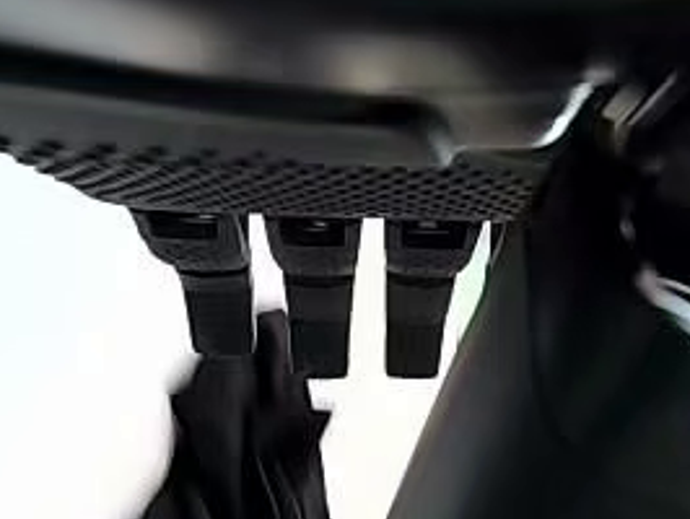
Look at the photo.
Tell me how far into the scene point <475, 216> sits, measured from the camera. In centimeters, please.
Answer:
9.0 centimeters
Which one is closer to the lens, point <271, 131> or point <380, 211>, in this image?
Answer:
Point <271, 131>
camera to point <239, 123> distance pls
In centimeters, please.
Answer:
6.5 centimeters
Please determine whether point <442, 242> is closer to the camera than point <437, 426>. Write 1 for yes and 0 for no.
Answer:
0
